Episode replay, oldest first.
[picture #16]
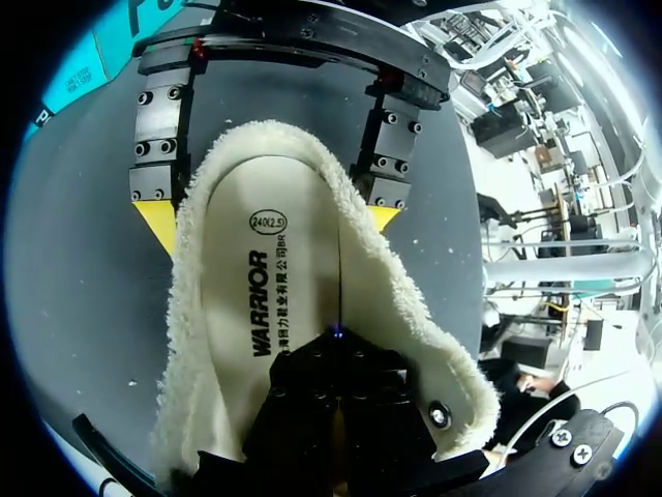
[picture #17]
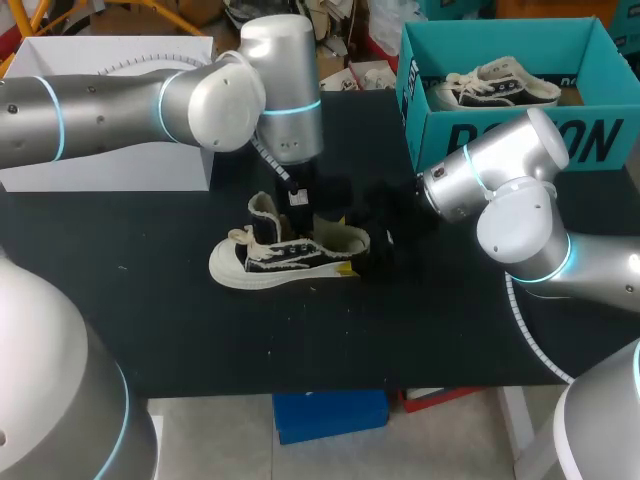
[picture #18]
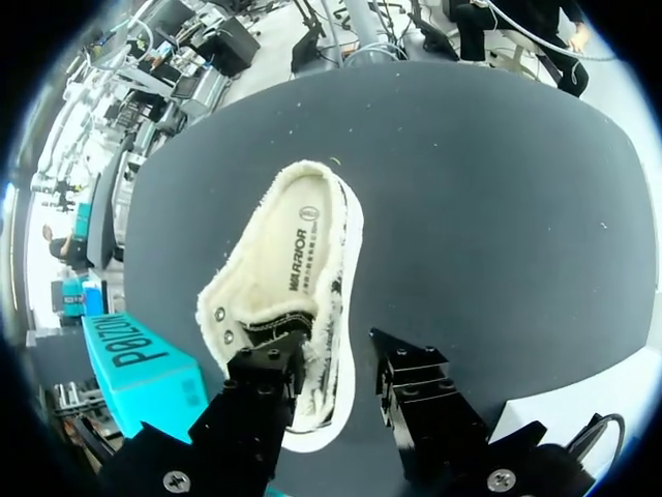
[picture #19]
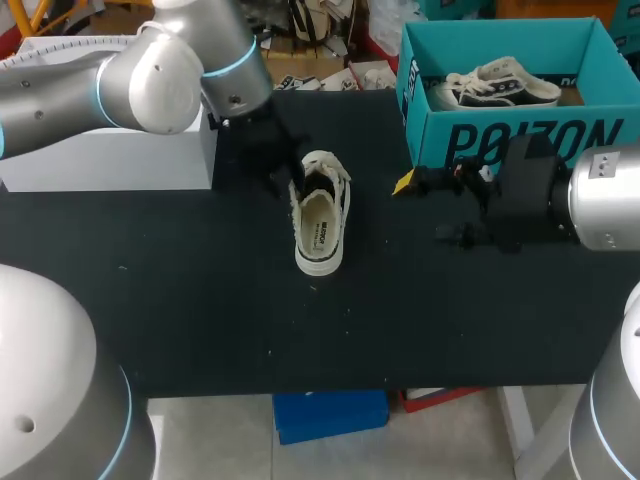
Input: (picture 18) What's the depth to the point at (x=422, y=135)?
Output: That's 0.173 m.
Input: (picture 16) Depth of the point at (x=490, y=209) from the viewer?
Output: Approximately 0.785 m.
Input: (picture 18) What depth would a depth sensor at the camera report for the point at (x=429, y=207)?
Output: Maybe 0.170 m.
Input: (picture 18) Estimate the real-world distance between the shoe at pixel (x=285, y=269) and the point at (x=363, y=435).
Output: roughly 0.192 m
